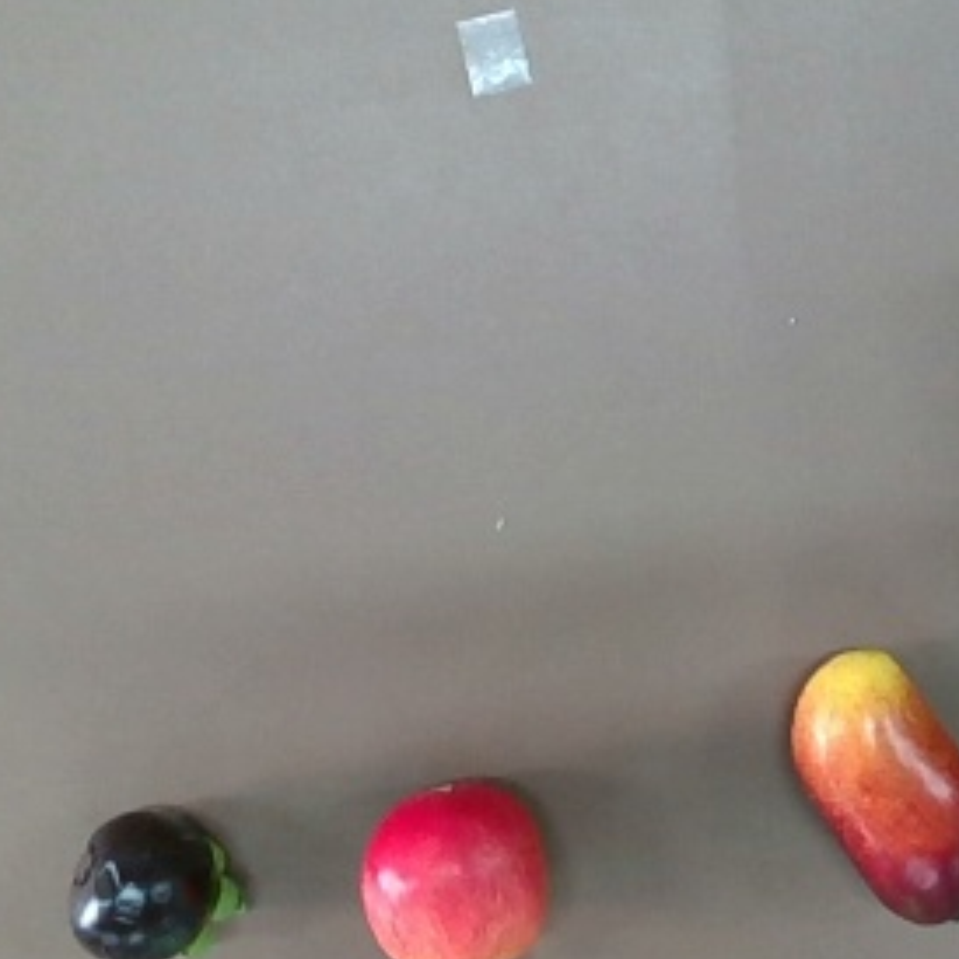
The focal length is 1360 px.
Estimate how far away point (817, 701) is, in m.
0.556
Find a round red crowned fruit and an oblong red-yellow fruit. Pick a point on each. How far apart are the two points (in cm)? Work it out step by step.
Round red crowned fruit: at (453, 855), depth ≈ 53.6 cm
Oblong red-yellow fruit: at (890, 778), depth ≈ 54.3 cm
Difference across the image ≈ 17.7 cm
Depth difference = 54.3 - 53.6 = 0.7 cm
Straight-line distance = √(difference across the image² + depth difference²) = √(17.7² + 0.7²) = 17.7 cm
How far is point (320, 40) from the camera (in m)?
0.538
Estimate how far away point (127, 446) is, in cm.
56.5
